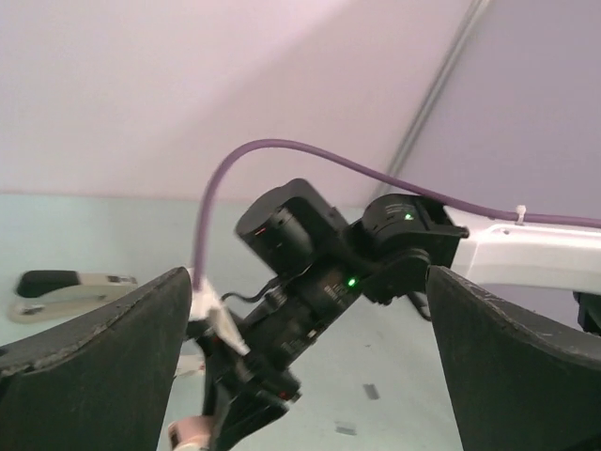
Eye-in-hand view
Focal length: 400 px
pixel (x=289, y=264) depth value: 12.6 in
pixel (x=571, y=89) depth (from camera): 31.8 in
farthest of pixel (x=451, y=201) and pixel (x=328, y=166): Pixel (x=328, y=166)
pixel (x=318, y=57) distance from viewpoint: 33.1 in
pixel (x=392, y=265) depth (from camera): 11.8 in
